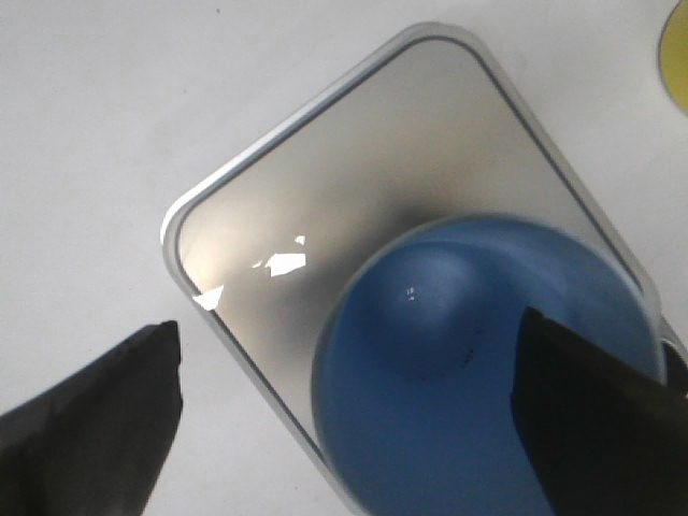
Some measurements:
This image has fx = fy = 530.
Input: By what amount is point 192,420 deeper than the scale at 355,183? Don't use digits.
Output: four centimetres
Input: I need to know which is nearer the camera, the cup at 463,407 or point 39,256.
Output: the cup at 463,407
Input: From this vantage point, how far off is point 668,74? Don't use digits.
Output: twenty-two centimetres
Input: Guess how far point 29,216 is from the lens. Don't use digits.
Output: twenty-two centimetres
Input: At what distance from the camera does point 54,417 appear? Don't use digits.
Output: seven centimetres
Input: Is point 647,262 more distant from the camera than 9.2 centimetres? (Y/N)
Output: Y
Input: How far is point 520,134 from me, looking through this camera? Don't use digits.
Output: nineteen centimetres
